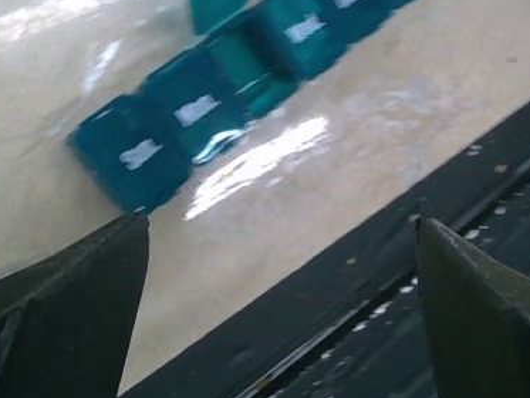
1. Along the approach direction, how far is the teal-blue plastic pill-organiser strip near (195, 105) past the fingertips?
6.6 centimetres
2. how far is the teal-blue plastic pill-organiser strip off the gripper centerline, left or right?
left: 3.4 centimetres
